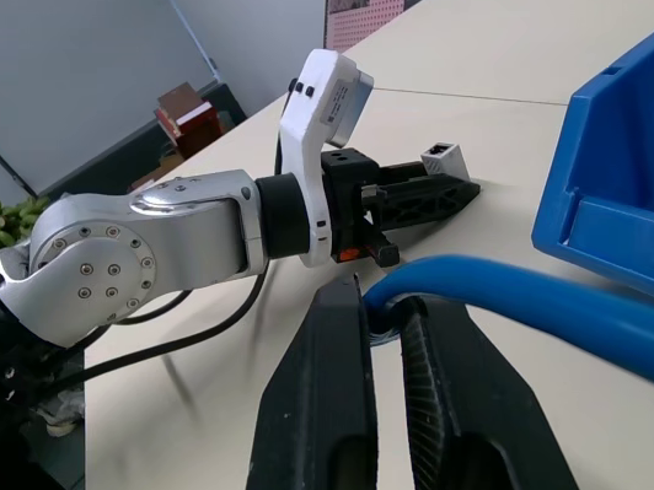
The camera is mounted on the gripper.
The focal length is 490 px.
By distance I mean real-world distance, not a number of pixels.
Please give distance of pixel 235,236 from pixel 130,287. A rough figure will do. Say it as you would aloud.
Six centimetres
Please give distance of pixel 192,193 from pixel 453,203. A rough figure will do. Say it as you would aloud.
Fourteen centimetres
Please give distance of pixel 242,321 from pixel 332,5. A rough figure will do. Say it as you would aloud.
Eighty-nine centimetres
